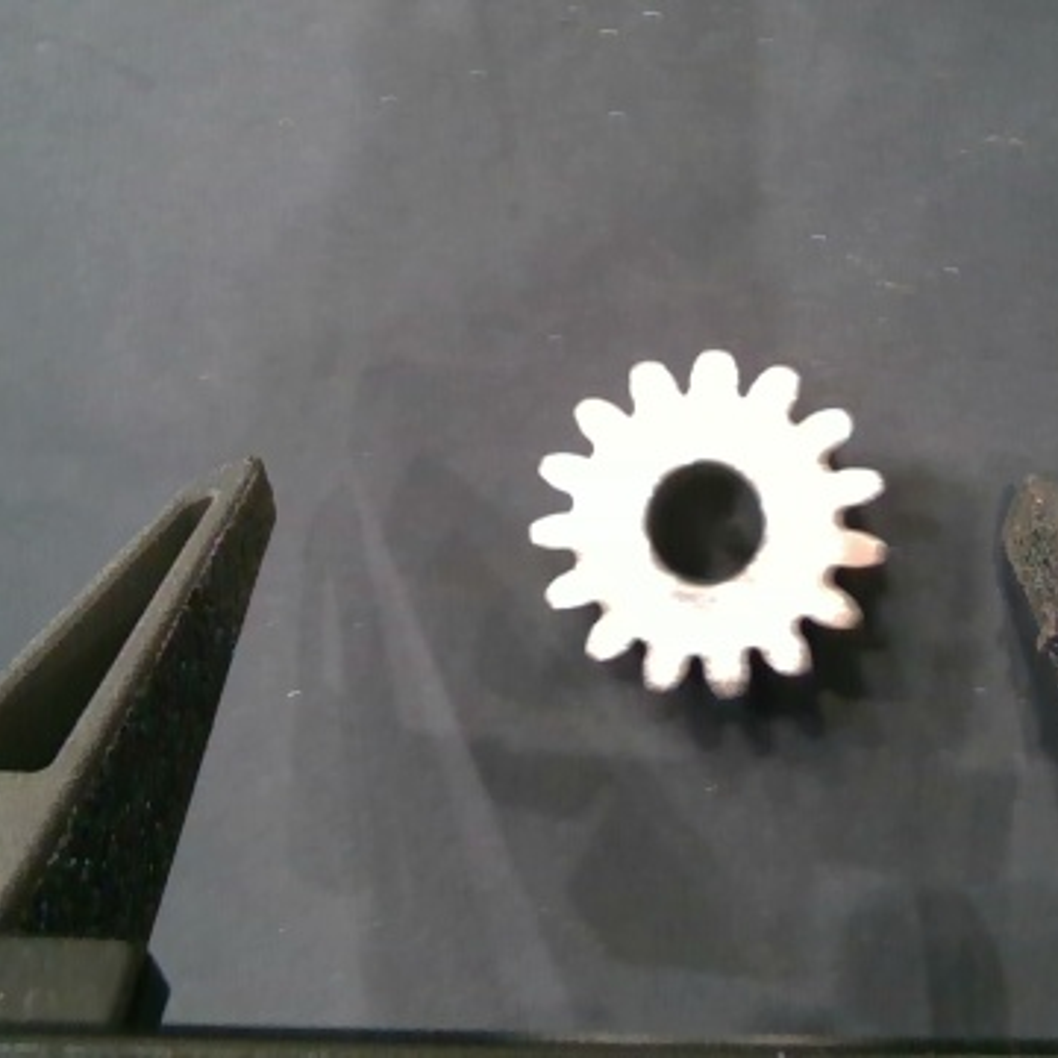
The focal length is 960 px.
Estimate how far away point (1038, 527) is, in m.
0.114
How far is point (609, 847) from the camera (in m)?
0.143
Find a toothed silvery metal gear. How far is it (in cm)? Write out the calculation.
Location: (709, 442)
Edges: (576, 558), (880, 478)
Size in the image = √((880 - 576)² + (558 - 478)²) = 314 px
Physical size ≈ 3.7 cm
Distance from the camera = focal length × physical size / size in the image = 960 × 3.7 / 314 = 11.3 cm
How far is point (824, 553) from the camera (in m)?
0.111
